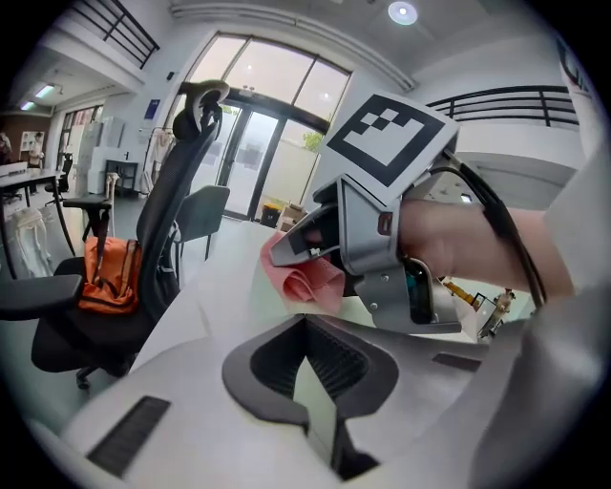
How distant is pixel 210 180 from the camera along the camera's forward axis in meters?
2.59

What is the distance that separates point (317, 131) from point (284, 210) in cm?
200.9

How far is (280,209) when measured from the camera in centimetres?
287.7

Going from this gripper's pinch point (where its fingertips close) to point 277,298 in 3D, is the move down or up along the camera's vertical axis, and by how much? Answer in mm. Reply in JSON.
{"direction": "down", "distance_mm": 29}

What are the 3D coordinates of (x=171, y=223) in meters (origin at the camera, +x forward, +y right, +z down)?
(0.246, -0.287, -0.047)

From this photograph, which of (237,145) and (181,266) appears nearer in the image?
(181,266)

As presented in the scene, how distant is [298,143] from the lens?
277.8cm

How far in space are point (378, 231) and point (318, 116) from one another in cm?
376.9

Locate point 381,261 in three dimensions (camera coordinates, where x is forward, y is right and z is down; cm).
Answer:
(11.5, 6.7, 1.4)

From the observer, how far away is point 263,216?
9.357 feet

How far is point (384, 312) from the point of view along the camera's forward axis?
0.390ft

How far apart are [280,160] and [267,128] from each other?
0.76m

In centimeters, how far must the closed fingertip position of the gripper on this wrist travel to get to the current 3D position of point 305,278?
4.0

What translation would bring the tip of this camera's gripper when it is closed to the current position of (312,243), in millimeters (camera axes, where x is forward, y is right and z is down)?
(20, 0, -55)

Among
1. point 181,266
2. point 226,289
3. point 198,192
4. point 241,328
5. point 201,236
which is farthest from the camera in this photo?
point 181,266

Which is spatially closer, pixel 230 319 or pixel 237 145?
pixel 230 319

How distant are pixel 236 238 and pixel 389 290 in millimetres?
353

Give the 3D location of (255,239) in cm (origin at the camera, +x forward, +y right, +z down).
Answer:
(39.8, -13.8, -1.5)

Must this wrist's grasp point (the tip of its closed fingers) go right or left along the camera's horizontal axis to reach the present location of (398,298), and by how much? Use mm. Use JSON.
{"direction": "right", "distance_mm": 80}

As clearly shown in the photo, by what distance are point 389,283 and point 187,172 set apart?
0.34 meters

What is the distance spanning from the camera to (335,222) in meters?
0.12

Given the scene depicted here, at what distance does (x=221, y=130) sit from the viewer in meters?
2.27

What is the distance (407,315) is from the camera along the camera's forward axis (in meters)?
0.12

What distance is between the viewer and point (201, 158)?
219 mm

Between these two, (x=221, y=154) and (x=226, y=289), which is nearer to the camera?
(x=226, y=289)

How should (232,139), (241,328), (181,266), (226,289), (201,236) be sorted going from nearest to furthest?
(241,328) < (226,289) < (201,236) < (181,266) < (232,139)

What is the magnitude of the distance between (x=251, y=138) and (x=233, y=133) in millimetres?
393
